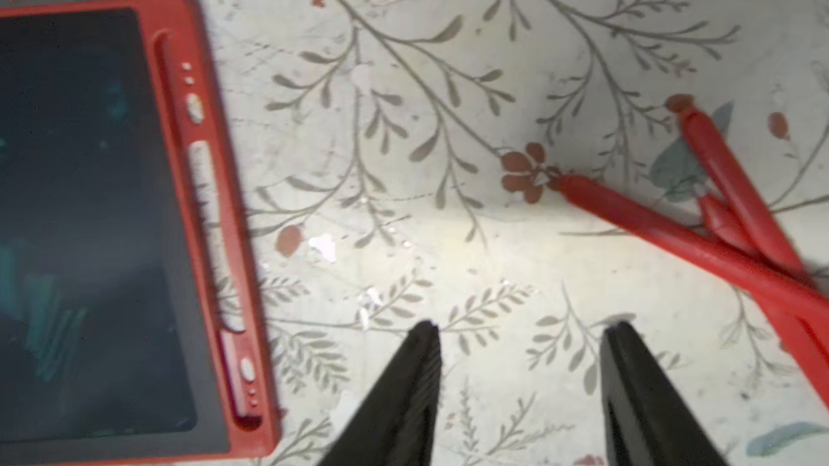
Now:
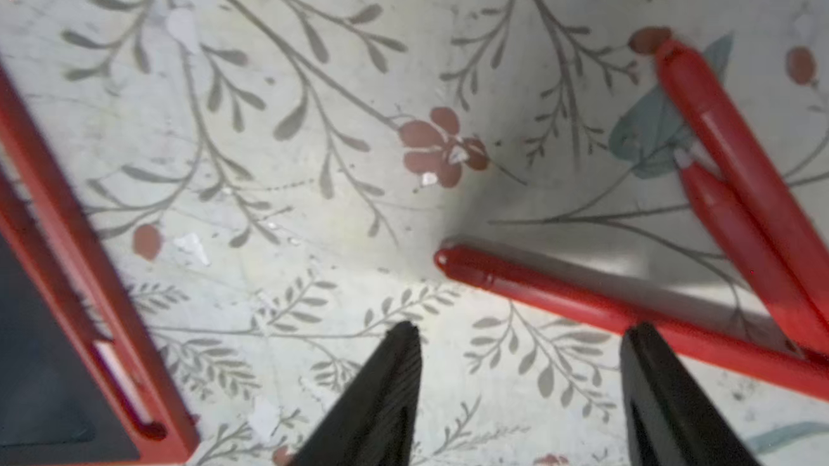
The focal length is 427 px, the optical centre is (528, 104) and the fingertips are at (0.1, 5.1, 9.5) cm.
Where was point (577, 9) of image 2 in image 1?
[632, 80]
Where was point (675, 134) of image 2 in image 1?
[694, 171]
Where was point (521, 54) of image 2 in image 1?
[593, 108]
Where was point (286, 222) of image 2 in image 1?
[403, 227]
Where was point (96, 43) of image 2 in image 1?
[296, 85]
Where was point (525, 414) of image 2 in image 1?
[570, 412]
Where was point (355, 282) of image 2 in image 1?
[448, 281]
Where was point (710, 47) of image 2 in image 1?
[717, 110]
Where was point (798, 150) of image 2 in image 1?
[779, 185]
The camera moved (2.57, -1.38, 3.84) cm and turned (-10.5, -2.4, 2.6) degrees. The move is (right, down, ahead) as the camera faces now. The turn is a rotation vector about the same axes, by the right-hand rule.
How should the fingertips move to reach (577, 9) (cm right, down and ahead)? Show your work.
In image 1: (632, 80)
Lens distortion: small
Corrected for the turn = (632, 80) rotated by (10.5, 2.4, -2.6) degrees = (651, -6)
Shift in x = 651 - 577 = 74 px
Pixels from centre = 651 - 528 = 123 px
Depth = (focal length * move right - pixels from centre * move ahead) / shift = (427 * 2.57 - 123 * 3.84) / 74 = (1097.39 - 472.32) / 74 = 625.07 / 74 = 8.4 cm
Right of the camera = (x - centre x) * depth / focal length = (577 - 528) * 8.4 / 427 = 1.0 cm
Down from the camera = (y - centre y) * depth / focal length = (9 - 104) * 8.4 / 427 = -1.9 cm
From the fingertips = (right, down, depth) - fingertips = (1.0, -1.9, 8.4) - (0.1, 5.1, 9.5) = (0.9, -7.0, -1.1) cm
Between the fingers? no
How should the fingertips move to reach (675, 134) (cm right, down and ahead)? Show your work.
In image 1: (694, 171)
Lens distortion: small, but non-square pixels can throw off triangulation
Depth ≈ 9.2 cm
Right of the camera = (x - centre x) * depth / focal length = (675 - 528) * 9.2 / 427 = 3.2 cm
Down from the camera = (y - centre y) * depth / focal length = (134 - 104) * 9.2 / 427 = 0.6 cm
From the fingertips = (right, down, depth) - fingertips = (3.2, 0.6, 9.2) - (0.1, 5.1, 9.5) = (3.1, -4.5, -0.3) cm
Between the fingers? no
